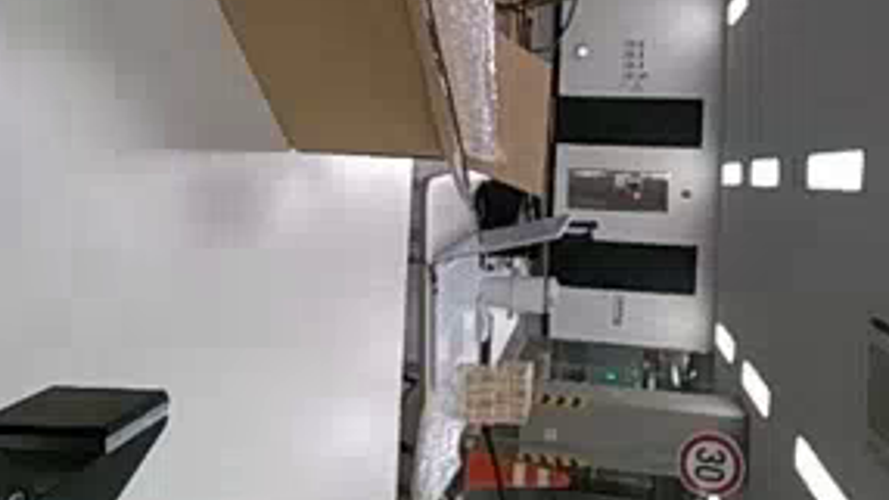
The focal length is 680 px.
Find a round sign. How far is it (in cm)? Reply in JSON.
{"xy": [713, 464], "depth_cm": 472.9}
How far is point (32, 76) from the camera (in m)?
0.31
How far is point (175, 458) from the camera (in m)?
0.40
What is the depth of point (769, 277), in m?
7.23
